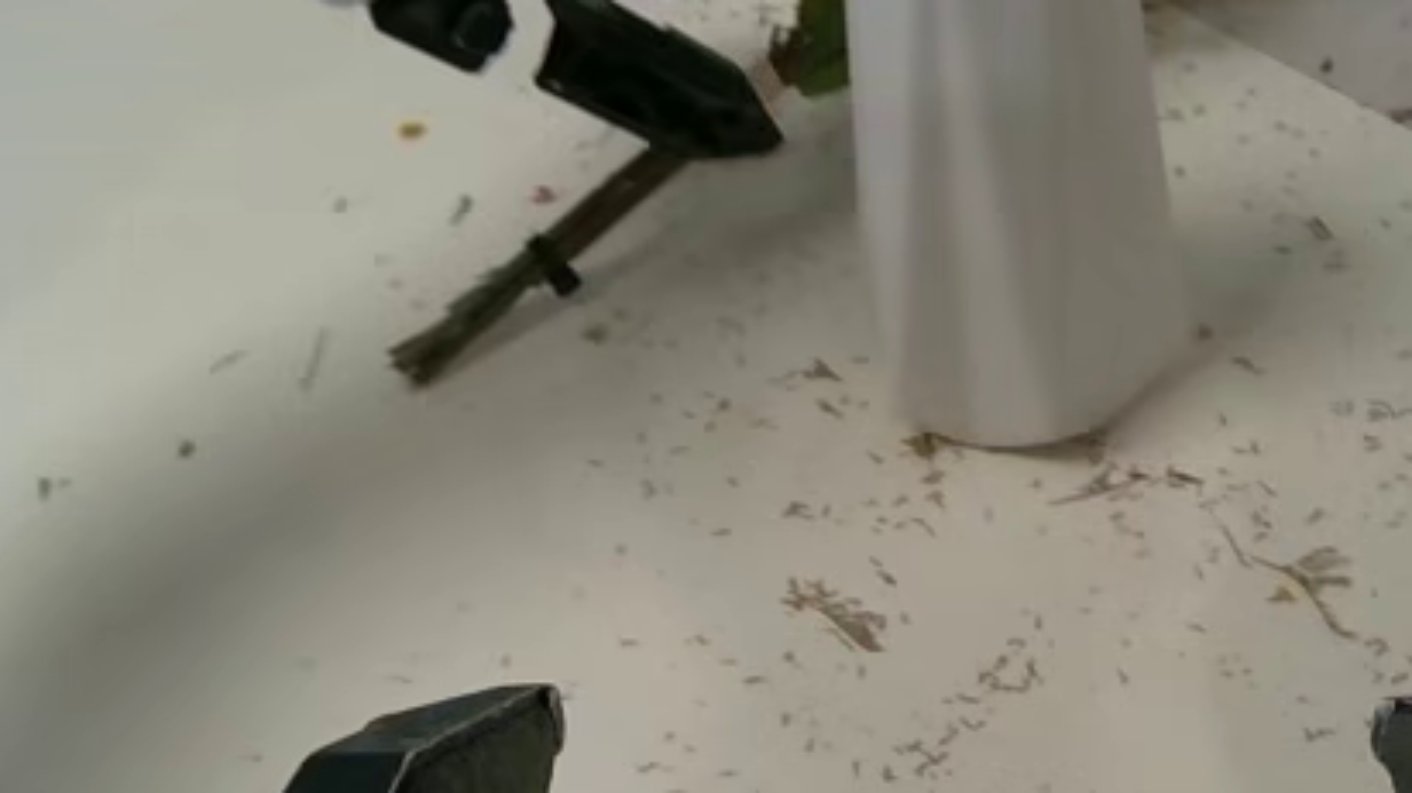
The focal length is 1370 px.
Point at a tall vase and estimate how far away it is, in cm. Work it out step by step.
Location: (1018, 228)
Endpoints: (857, 122), (1150, 79)
Span in pixels = √((1150 - 857)² + (122 - 79)²) = 296 px
Actual span ≈ 5.7 cm
Distance = focal length × actual span / span in pixels = 1370 × 5.7 / 296 = 26.4 cm
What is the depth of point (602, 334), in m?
0.369
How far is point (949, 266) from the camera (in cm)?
28.0
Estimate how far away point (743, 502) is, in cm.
32.9
